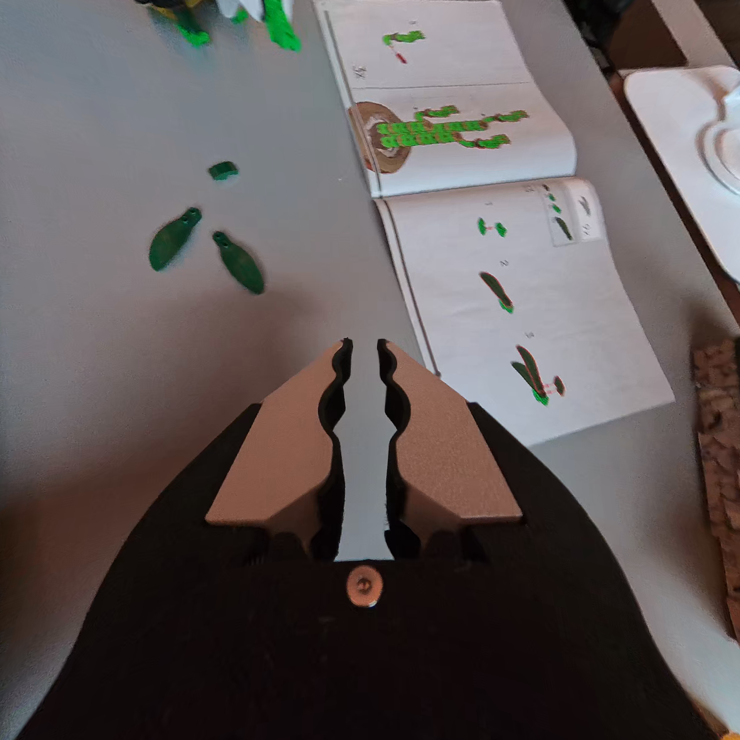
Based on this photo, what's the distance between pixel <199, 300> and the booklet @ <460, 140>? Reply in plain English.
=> From pixel <199, 300> to the booklet @ <460, 140> it is 0.225 m.
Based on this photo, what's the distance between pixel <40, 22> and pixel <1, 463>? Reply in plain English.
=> From pixel <40, 22> to pixel <1, 463> it is 0.296 m.
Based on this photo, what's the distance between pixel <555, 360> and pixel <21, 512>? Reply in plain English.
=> From pixel <555, 360> to pixel <21, 512> it is 0.317 m.
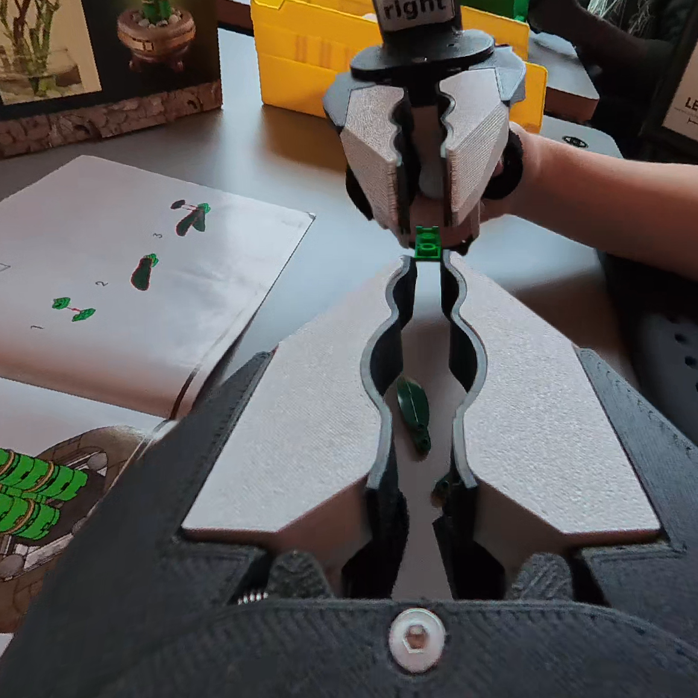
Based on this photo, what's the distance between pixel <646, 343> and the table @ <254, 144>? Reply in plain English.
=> From pixel <646, 343> to the table @ <254, 144> it is 0.359 m.
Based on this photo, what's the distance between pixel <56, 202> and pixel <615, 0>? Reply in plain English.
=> From pixel <56, 202> to pixel <615, 0> it is 1.122 m.
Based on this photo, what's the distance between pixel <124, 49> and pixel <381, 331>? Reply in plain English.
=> From pixel <124, 49> to pixel <381, 331> it is 0.396 m.
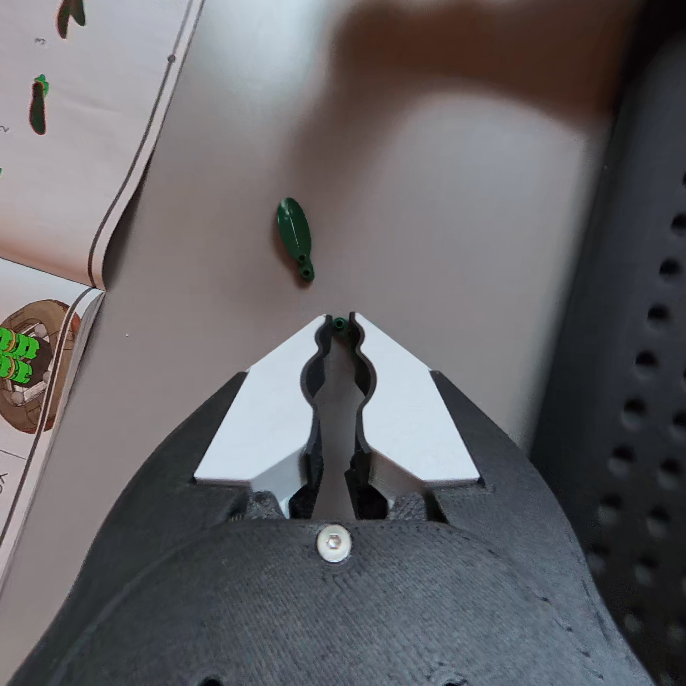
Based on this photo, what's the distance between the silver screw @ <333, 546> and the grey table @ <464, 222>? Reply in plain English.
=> From the silver screw @ <333, 546> to the grey table @ <464, 222> it is 0.161 m.
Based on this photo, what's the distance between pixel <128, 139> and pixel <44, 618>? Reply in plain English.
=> From pixel <128, 139> to pixel <44, 618> it is 0.262 m.
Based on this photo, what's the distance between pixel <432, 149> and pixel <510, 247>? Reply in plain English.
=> From pixel <432, 149> to pixel <510, 247> it is 0.068 m.
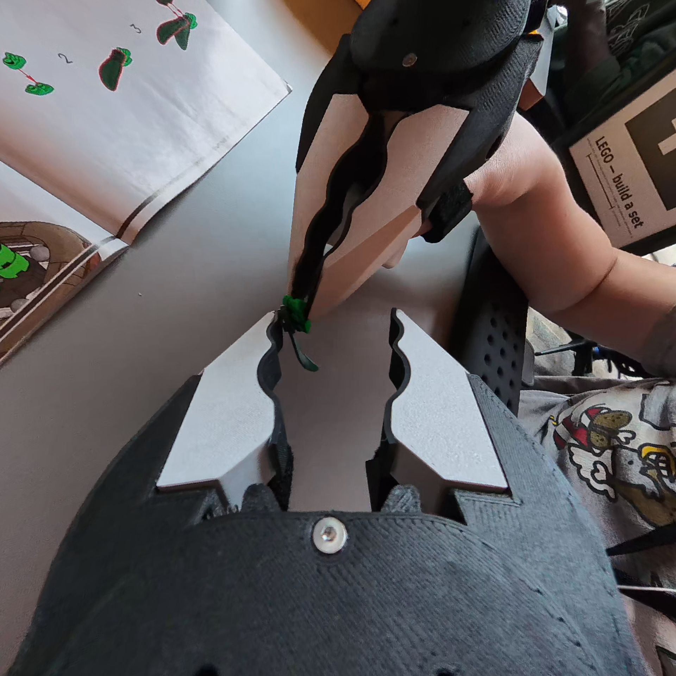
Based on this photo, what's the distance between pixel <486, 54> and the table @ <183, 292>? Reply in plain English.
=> From pixel <486, 54> to the table @ <183, 292> it is 0.174 m.
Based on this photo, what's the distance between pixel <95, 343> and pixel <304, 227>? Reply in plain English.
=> From pixel <95, 343> to pixel <304, 227> it is 0.115 m.
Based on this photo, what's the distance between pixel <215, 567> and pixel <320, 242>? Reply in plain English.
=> From pixel <215, 567> to pixel <320, 242> it is 0.122 m.
